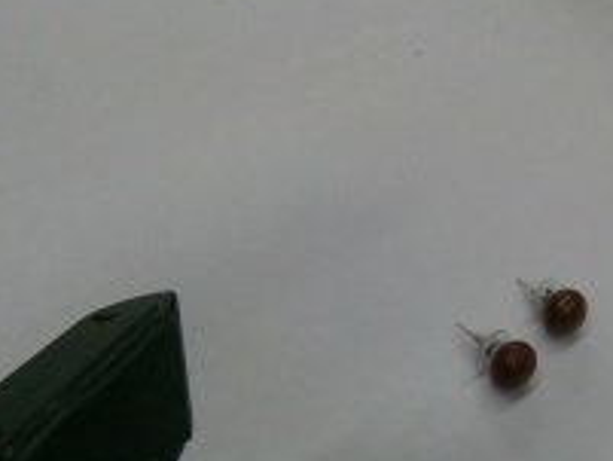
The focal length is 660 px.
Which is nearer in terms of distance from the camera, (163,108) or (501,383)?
(501,383)

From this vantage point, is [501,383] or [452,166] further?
[452,166]

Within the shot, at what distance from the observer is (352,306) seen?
159mm

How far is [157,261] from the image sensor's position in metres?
0.173

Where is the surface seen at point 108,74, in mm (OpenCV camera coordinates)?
(-61, -49, 226)

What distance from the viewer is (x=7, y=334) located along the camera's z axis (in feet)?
0.528

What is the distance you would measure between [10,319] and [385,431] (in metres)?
0.091

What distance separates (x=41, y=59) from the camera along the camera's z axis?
233 mm

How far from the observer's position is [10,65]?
0.232m

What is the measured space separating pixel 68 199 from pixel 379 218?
0.271ft

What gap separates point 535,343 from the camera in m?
0.148

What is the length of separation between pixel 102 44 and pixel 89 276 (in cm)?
10.0

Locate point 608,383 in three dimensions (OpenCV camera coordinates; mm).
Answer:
(68, 34, 139)

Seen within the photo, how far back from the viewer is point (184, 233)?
178 millimetres

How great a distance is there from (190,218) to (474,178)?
78mm

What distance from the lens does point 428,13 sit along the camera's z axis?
0.244 metres

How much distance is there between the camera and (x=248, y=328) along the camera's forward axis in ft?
0.515

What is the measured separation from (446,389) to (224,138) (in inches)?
4.01

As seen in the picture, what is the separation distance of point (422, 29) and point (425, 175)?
0.075 metres

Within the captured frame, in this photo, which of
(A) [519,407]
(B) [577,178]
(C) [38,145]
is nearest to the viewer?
(A) [519,407]

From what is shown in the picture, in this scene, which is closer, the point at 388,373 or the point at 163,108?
the point at 388,373

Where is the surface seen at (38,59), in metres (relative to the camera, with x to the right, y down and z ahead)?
(-0.084, -0.054, 0.233)

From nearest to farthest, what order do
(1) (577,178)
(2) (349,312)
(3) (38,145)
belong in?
(2) (349,312) → (1) (577,178) → (3) (38,145)
